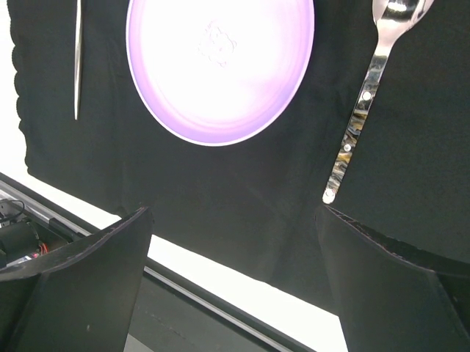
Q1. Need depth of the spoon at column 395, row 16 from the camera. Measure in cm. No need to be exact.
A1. 23

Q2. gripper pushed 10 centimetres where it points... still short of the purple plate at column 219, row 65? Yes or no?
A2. yes

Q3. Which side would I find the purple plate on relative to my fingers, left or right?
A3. left

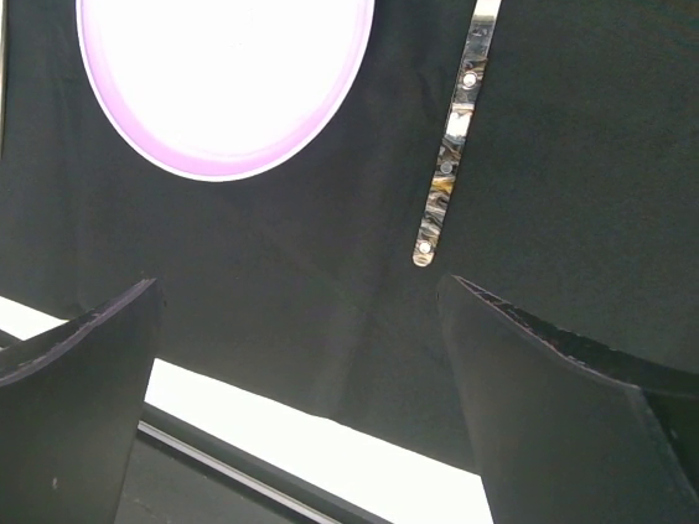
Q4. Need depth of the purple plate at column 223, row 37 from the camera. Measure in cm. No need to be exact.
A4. 31

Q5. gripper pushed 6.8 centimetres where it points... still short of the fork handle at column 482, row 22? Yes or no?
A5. yes

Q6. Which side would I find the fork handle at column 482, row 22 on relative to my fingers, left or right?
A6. right

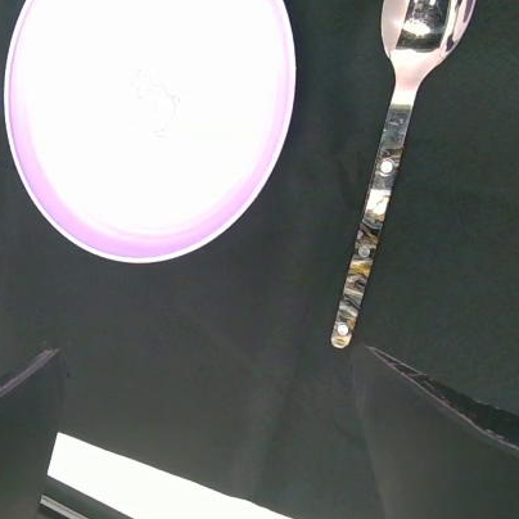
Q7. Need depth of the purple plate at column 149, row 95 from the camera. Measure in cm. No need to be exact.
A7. 33

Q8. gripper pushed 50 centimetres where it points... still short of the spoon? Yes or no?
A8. no

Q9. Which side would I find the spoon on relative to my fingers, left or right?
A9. right

